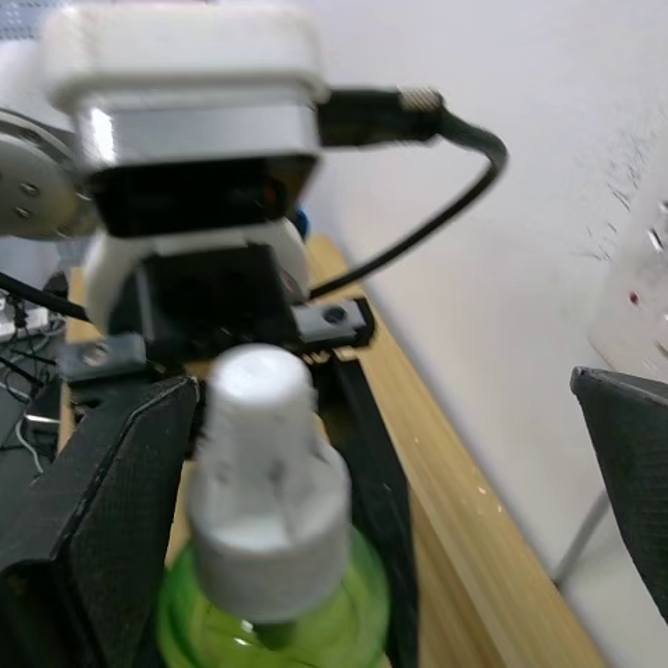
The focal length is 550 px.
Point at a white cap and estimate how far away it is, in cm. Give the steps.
Location: (267, 500)
Opposite edges: (267, 345), (267, 622)
Size in the image = 622 - 345 = 277 px
True size ≈ 4.8 cm
Distance = focal length × true size / size in the image = 550 × 4.8 / 277 = 9.5 cm
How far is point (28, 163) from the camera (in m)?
0.178
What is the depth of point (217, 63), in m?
0.090
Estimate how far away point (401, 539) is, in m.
0.122
